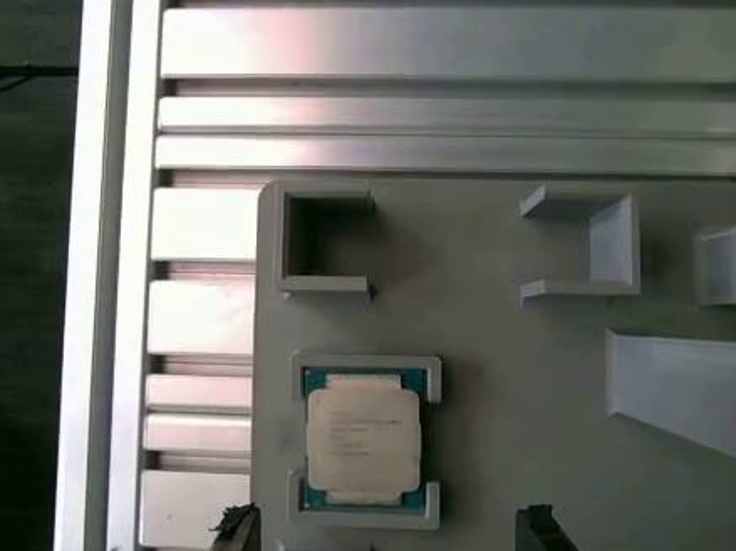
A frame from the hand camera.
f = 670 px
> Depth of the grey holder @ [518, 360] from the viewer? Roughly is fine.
268 mm
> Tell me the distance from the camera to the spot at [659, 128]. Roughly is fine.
278 mm
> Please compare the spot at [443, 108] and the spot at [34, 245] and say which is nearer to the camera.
the spot at [443, 108]
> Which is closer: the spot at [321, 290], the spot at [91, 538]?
the spot at [321, 290]
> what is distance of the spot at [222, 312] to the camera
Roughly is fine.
280 mm
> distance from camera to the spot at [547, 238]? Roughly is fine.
270 mm
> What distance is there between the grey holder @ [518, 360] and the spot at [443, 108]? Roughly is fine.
110 mm
